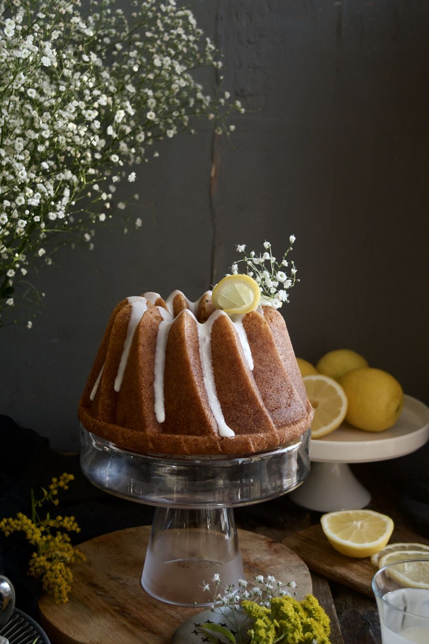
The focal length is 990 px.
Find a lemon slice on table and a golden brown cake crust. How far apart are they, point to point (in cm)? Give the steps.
Lemon slice on table: pixel (357, 531), depth ≈ 95.2 cm
Golden brown cake crust: pixel (185, 382), depth ≈ 78.1 cm
Offset across the image ≈ 22.2 cm
Depth offset = 95.2 − 78.1 = 17.1 cm
Distance = √(offset across the image² + depth offset²) = √(22.2² + 17.1²) = 28.0 cm
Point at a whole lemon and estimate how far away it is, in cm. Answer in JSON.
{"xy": [372, 399], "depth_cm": 104.0}
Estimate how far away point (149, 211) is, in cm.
114.8
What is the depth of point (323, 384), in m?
1.06
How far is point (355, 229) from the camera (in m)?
1.18
